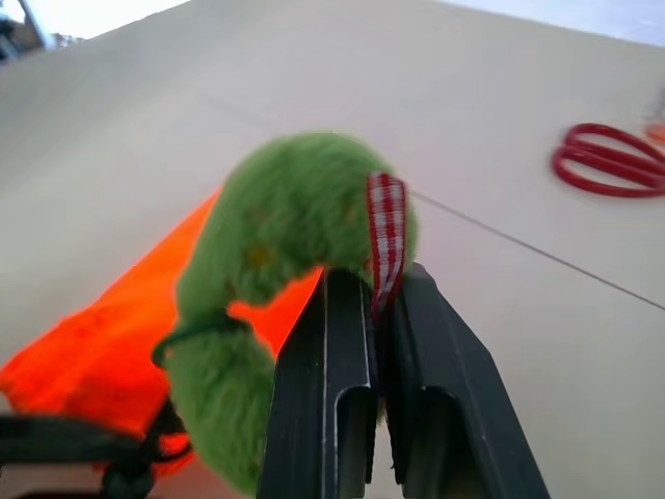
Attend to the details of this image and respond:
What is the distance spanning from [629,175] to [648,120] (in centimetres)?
9.2

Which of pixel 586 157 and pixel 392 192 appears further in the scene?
pixel 586 157

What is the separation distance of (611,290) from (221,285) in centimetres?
26.4

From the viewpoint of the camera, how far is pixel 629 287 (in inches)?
10.14

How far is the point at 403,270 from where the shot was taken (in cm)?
7.7

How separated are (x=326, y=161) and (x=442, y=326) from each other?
0.120ft

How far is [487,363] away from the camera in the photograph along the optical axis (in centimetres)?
6.4

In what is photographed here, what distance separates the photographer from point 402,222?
2.87 inches

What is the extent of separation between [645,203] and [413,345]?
0.33 m

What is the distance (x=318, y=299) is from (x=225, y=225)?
0.080ft

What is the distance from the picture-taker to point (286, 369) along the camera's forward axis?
71 millimetres

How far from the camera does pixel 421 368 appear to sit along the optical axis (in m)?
0.06

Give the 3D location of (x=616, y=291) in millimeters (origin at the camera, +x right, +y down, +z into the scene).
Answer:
(182, 27, 256)

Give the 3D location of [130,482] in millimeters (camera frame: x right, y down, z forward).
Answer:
(-70, 83, 144)

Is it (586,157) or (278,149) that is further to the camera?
(586,157)

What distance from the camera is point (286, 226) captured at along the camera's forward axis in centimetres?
8.0

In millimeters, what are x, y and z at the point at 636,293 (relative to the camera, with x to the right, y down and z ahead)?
(192, 28, 252)

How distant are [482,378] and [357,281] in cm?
3.1

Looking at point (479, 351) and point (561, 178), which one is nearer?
point (479, 351)

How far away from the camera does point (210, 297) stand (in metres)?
0.09

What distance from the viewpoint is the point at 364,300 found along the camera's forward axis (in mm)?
78
